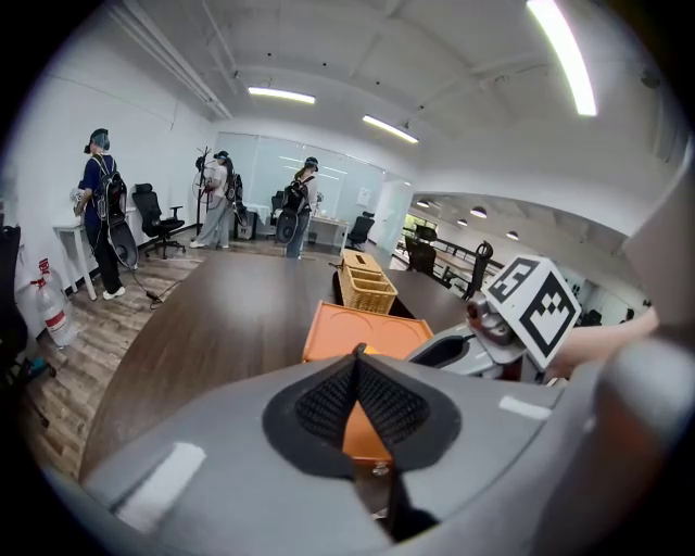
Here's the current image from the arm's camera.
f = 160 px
From the viewpoint of this photo, point (425, 147) is 3.7 metres away.
As for point (375, 319) and point (269, 178), the farther away is point (269, 178).
A straight line from point (425, 147) to point (375, 319) would be 5.4 metres long.
Along the camera's viewing axis, point (366, 141) is 3.3 metres out.
The range from the camera to point (367, 283) is 0.5 metres.
Point (326, 141) lies at roughly 3.1 metres from the camera.
The distance between the camera and point (374, 303) comes out to 0.4 metres.
